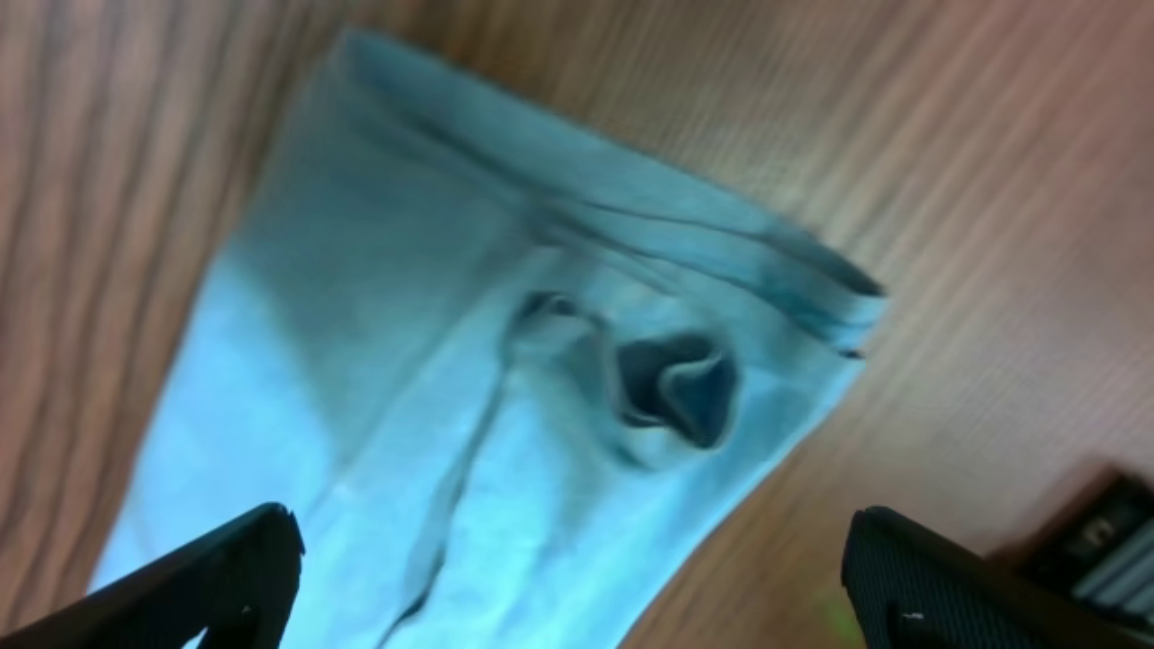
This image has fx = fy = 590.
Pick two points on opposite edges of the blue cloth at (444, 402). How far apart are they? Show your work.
Real span ≈ 16.6 cm
Opposite edges: (201, 293), (715, 525)
Span in pixels = √((715 - 201)² + (525 - 293)²) = 564 px
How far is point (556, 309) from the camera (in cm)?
15.2
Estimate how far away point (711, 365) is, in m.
0.163
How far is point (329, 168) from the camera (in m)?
0.130
